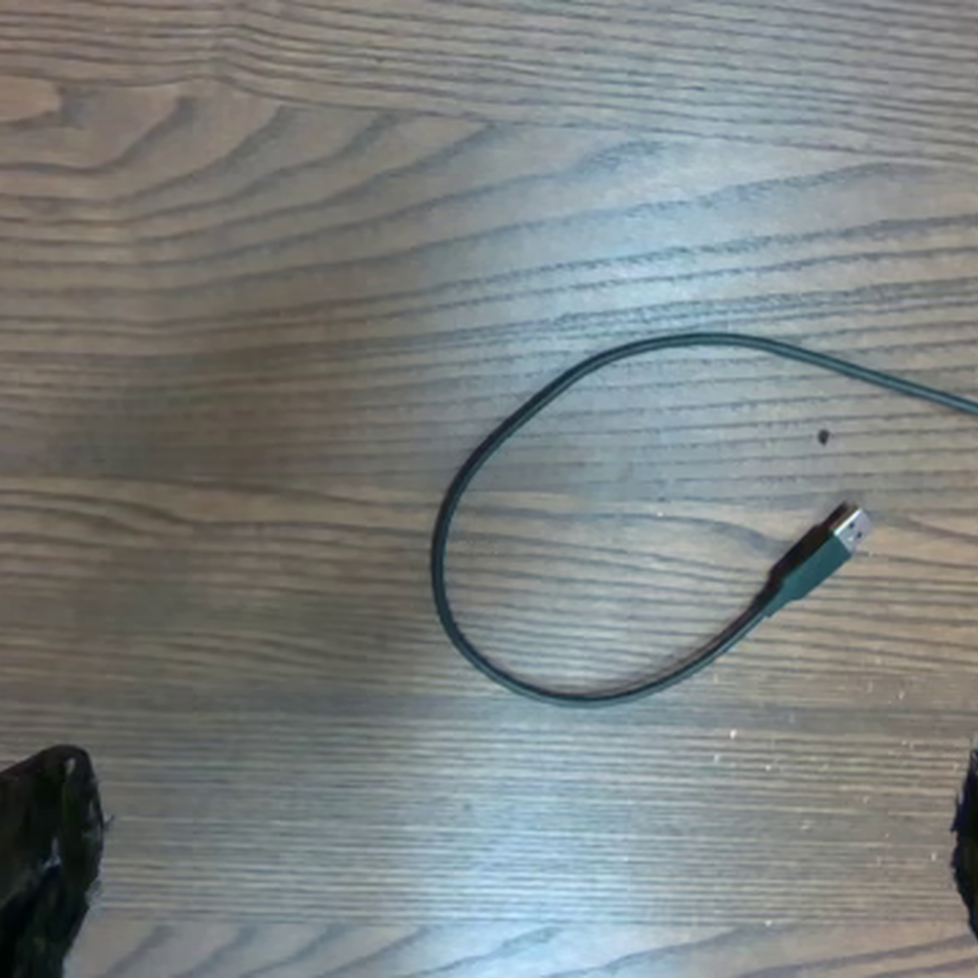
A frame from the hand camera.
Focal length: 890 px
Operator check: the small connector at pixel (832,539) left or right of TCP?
right
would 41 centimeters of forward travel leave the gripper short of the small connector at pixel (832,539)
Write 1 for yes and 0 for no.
0
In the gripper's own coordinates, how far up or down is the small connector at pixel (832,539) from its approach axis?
down by 8.0 centimeters
